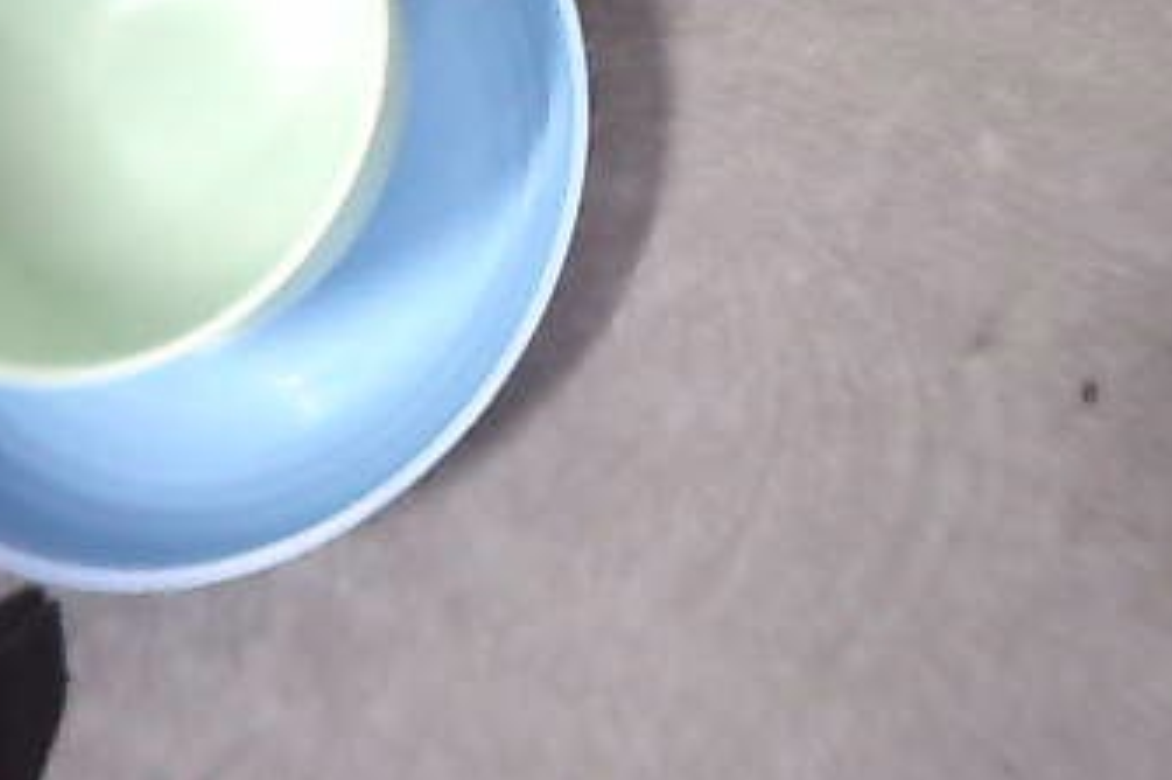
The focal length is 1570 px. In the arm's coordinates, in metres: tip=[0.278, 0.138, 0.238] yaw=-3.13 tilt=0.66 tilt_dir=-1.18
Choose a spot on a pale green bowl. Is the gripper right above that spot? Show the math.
Pale green bowl: at (96, 50)
Spot straight below the gripper: (918, 640)
Offset right in the picture ≈ -0.184 m
Offset up in the picture ≈ 0.131 m
Picture right, in the arm's axes = (cos(yaw), sin(yaw)) = (cos(-3.13), sin(-3.13)) = (-1.000, -0.012)
Picture up, in the arm's axes = (-sin(yaw), cos(yaw)) = (0.012, -1.000)
Move = offset right × picture right + offset up × picture up = -0.184 × (-1.000, -0.012) + 0.131 × (0.012, -1.000) = (0.186, -0.129) m
New position = tip + move = (0.278, 0.138) + (0.186, -0.129) = (0.464, 0.009) m
Length of the move = √(0.186² + (-0.129)²) = 0.226 m
Lined up (within 0.02 m)? 0.226 ≥ 0.02, so no
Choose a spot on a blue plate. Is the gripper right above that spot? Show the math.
Blue plate: at (204, 470)
Spot straight below the gripper: (918, 640)
Offset right in the picture ≈ -0.157 m
Offset up in the picture ≈ 0.034 m
Picture right, in the arm's axes = (cos(yaw), sin(yaw)) = (cos(-3.13), sin(-3.13)) = (-1.000, -0.012)
Picture up, in the arm's axes = (-sin(yaw), cos(yaw)) = (0.012, -1.000)
Move = offset right × picture right + offset up × picture up = -0.157 × (-1.000, -0.012) + 0.034 × (0.012, -1.000) = (0.157, -0.032) m
New position = tip + move = (0.278, 0.138) + (0.157, -0.032) = (0.435, 0.106) m
Length of the move = √(0.157² + (-0.032)²) = 0.160 m
Lined up (within 0.02 m)? 0.160 ≥ 0.02, so no
